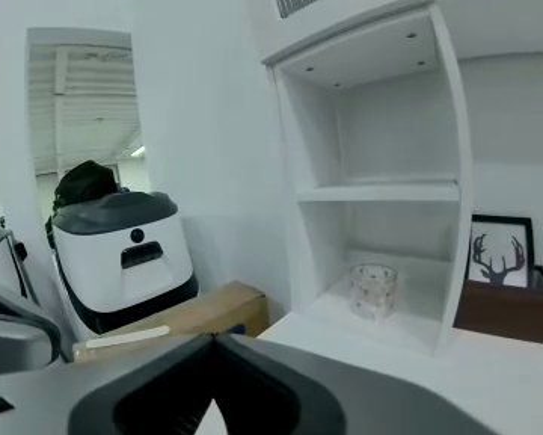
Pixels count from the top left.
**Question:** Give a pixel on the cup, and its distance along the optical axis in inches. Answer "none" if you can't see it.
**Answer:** (x=373, y=289), 15.9 inches

